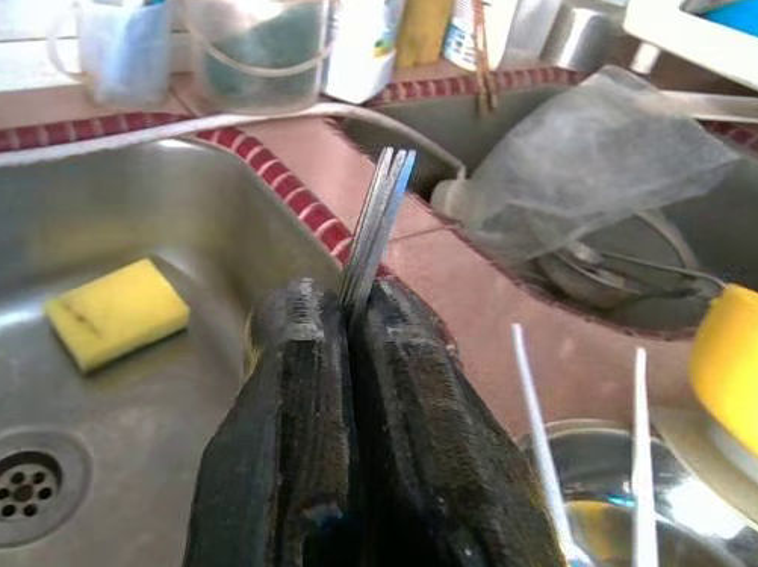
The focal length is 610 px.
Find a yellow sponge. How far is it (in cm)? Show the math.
Location: (127, 309)
Edge pixels: (62, 339), (172, 288)
Size in pixels = √((172 − 62)² + (339 − 288)²) = 121 px
Physical size ≈ 9.1 cm
Distance = focal length × physical size ÷ size in pixels = 610 × 9.1 ÷ 121 = 45.9 cm
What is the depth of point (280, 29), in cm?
42.9
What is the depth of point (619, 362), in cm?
30.5
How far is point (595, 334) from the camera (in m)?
0.321
